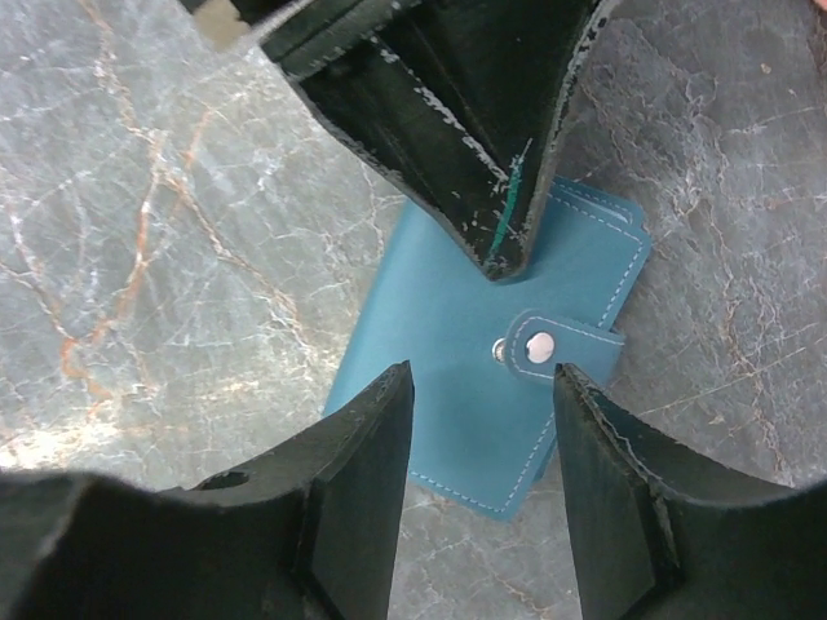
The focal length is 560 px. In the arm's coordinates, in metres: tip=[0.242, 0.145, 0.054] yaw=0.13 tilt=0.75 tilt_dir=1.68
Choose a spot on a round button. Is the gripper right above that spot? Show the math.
Round button: pixel (542, 342)
Going straight down, the gripper lands at: (481, 354)
Gap right in the picture ≈ 0.019 m
Gap up in the picture ≈ 0.004 m
Picture right, in the arm's axes = (cos(yaw), sin(yaw)) = (cos(0.13), sin(0.13)) = (0.992, 0.130)
Picture up, in the arm's axes = (-sin(yaw), cos(yaw)) = (-0.130, 0.992)
Move = gap right × picture right + gap up × picture up = 0.019 × (0.992, 0.130) + 0.004 × (-0.130, 0.992) = (0.018, 0.006) m
New position = tip + move = (0.242, 0.145) + (0.018, 0.006) = (0.260, 0.151) m
Length of the move = √(0.018² + 0.006²) = 0.019 m
Lined up (within 0.02 m)? 0.019 < 0.02, so yes
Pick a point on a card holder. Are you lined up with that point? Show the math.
Card holder: pixel (485, 335)
Going straight down, the gripper lands at: (481, 354)
Gap right in the picture ≈ 0.001 m
Gap up in the picture ≈ 0.006 m
Picture right, in the arm's axes = (cos(yaw), sin(yaw)) = (cos(0.13), sin(0.13)) = (0.992, 0.130)
Picture up, in the arm's axes = (-sin(yaw), cos(yaw)) = (-0.130, 0.992)
Move = gap right × picture right + gap up × picture up = 0.001 × (0.992, 0.130) + 0.006 × (-0.130, 0.992) = (0.000, 0.006) m
New position = tip + move = (0.242, 0.145) + (0.000, 0.006) = (0.242, 0.151) m
Length of the move = √(0.000² + 0.006²) = 0.006 m
Lined up (within 0.02 m)? 0.006 < 0.02, so yes
